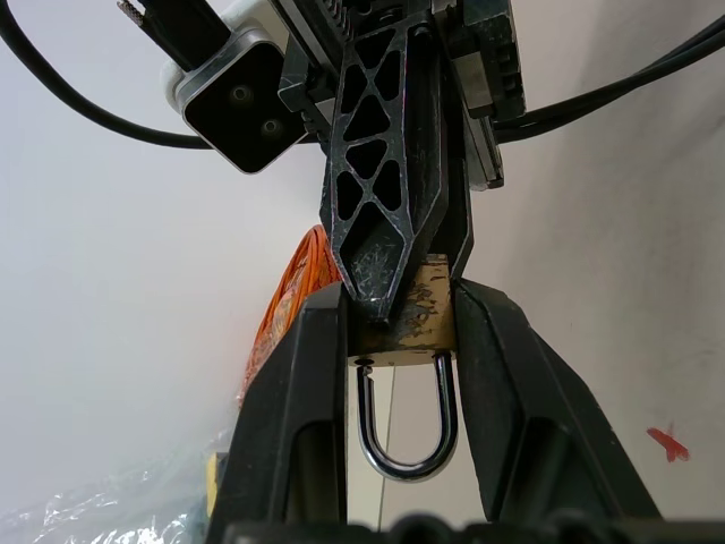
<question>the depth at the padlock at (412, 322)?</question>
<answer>88 millimeters, roughly.</answer>
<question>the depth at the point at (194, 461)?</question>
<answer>519 millimeters, roughly.</answer>
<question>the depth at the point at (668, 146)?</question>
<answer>192 millimeters, roughly.</answer>
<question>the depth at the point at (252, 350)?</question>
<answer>689 millimeters, roughly.</answer>
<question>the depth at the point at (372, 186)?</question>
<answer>95 millimeters, roughly.</answer>
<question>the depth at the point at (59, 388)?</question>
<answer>576 millimeters, roughly.</answer>
